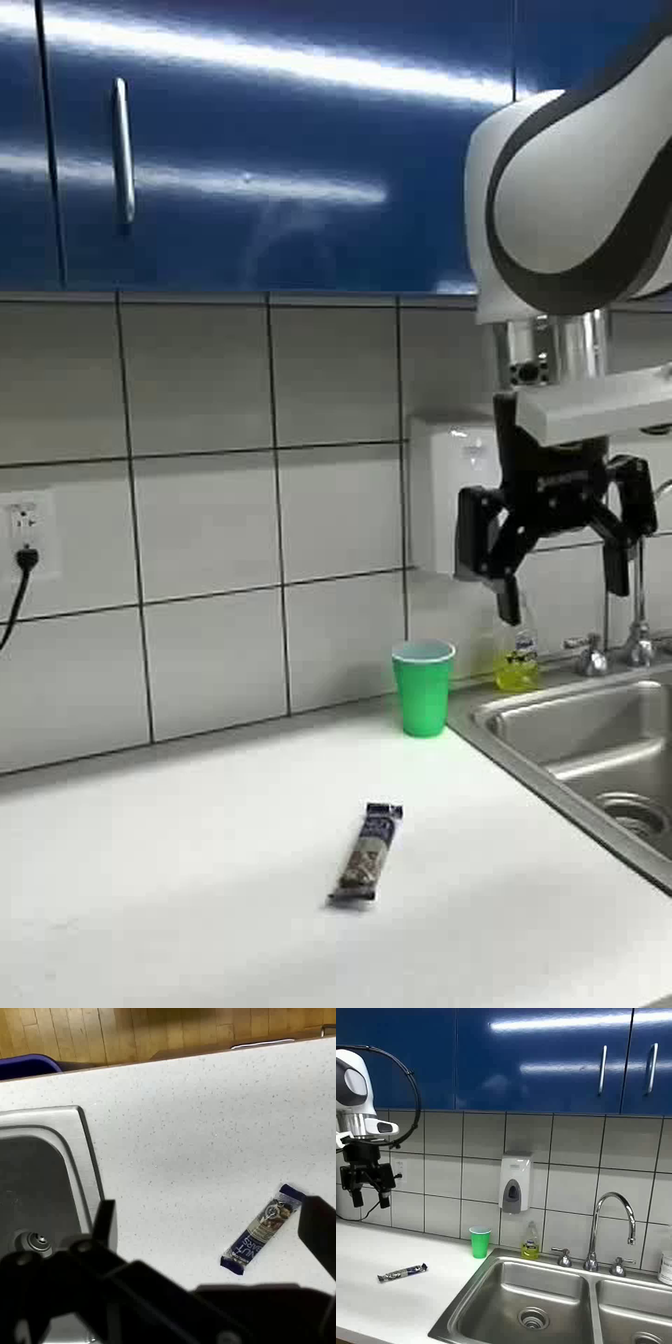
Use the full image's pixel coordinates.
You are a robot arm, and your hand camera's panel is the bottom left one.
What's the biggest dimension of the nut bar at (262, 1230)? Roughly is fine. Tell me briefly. 0.16 meters, roughly.
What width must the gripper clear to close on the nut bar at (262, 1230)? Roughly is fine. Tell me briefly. Approximately 0.04 meters.
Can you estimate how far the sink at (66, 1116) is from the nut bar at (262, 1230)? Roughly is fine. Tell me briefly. approx 0.32 meters
